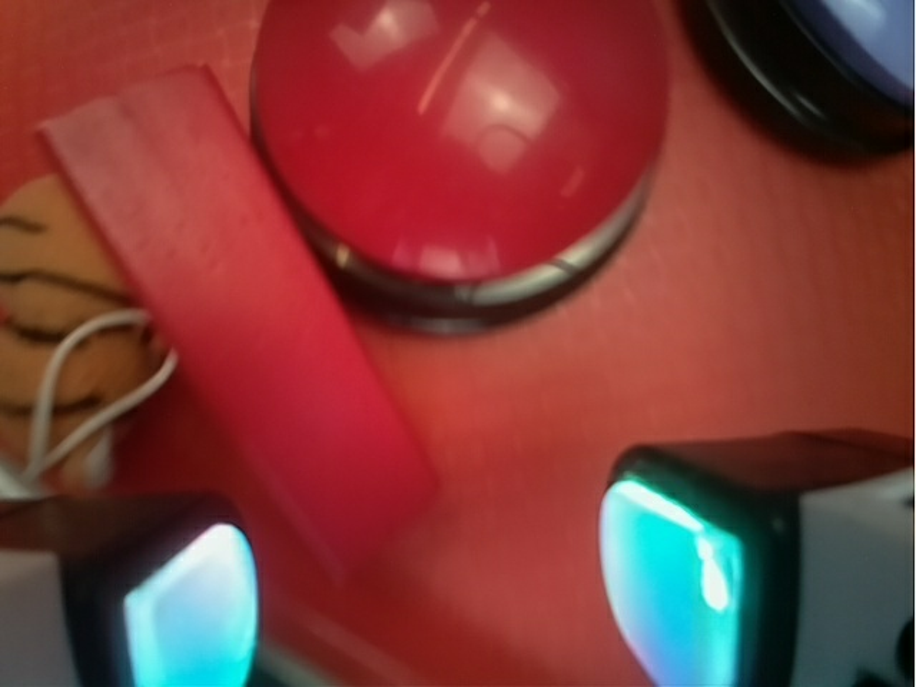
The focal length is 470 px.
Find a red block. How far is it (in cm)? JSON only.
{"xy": [161, 163], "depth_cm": 7.3}
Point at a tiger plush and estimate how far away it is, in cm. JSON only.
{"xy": [59, 279], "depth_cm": 7.8}
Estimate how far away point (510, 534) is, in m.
0.110
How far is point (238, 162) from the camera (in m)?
0.077
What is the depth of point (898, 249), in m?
0.111
